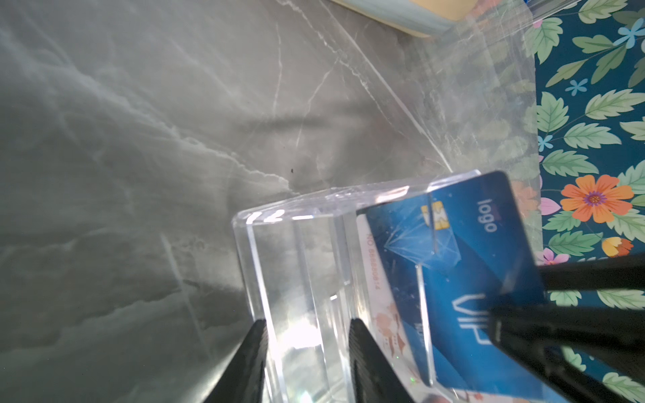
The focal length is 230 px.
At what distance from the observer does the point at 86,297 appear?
0.243 feet

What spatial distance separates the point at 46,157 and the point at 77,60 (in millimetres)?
32

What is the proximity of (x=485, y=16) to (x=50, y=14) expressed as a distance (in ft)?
1.437

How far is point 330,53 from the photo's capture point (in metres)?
0.138

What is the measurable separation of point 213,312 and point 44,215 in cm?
6.3

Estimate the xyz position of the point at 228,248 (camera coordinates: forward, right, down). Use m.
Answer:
(0.100, -0.037, 0.019)

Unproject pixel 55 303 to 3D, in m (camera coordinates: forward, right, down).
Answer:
(0.070, -0.080, 0.030)

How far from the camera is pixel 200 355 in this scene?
0.303ft

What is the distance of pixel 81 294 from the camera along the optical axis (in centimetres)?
7.4

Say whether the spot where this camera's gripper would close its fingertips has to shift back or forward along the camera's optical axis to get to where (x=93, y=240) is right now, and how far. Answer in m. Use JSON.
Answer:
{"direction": "back", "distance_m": 0.019}

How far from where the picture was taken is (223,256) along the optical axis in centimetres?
9.9

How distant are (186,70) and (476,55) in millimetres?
340

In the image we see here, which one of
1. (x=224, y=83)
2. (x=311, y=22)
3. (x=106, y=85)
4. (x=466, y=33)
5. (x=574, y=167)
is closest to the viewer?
(x=106, y=85)

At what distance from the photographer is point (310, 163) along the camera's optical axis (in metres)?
0.126

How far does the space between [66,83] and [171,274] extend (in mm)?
69

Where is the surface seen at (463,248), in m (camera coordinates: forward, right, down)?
(0.085, 0.058, 0.016)

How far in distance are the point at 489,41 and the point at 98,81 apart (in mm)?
431

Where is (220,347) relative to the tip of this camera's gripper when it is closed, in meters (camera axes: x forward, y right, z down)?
(0.002, -0.038, 0.007)

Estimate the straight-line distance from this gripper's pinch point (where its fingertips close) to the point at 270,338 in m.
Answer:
0.024

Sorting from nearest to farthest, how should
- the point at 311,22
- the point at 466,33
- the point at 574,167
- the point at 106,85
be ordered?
the point at 106,85
the point at 311,22
the point at 466,33
the point at 574,167

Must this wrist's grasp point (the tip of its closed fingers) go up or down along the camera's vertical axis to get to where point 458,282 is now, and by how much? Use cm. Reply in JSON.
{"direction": "up", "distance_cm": 2.1}

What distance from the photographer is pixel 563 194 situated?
1.551ft

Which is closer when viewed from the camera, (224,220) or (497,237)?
(497,237)

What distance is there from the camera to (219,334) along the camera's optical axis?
9.7 cm

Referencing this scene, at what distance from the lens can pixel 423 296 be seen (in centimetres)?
9.8

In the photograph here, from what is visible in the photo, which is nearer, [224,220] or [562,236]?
[224,220]
